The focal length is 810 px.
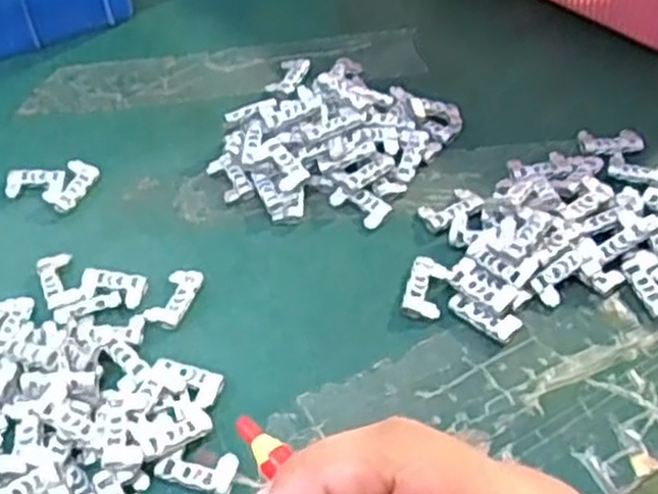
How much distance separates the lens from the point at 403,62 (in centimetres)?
47.1

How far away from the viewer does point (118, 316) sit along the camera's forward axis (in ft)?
1.174

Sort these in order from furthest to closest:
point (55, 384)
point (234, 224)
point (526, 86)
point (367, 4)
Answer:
point (367, 4), point (526, 86), point (234, 224), point (55, 384)

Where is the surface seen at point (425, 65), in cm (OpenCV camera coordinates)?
(5.6, -10.5, 46.9)

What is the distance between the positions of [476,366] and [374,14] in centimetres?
25.5

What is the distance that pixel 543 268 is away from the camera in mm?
363

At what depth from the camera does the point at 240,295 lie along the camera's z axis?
36.7 cm

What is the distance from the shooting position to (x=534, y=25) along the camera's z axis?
0.491m

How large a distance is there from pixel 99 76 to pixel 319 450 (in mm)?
351

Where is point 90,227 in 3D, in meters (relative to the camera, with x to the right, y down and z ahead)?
(-0.118, -0.010, 0.394)

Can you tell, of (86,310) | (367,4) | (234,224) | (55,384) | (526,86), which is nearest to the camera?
(55,384)

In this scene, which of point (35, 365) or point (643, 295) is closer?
point (35, 365)

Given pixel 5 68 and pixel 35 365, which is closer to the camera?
pixel 35 365

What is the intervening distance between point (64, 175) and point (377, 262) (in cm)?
16.9

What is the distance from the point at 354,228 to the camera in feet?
1.285

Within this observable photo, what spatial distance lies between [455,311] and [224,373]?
104mm

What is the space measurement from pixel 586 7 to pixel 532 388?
0.250m

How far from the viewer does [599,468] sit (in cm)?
31.4

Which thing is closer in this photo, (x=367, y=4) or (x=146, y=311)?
(x=146, y=311)

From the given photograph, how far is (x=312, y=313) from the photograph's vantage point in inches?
14.16

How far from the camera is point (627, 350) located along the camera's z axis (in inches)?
13.67

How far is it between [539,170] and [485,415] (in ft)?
0.457

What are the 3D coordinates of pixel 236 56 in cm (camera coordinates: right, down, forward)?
(-5.5, -11.3, 47.8)
